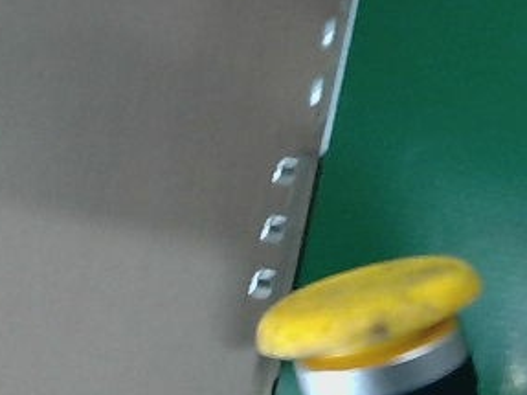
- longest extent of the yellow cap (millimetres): 40
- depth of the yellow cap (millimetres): 139
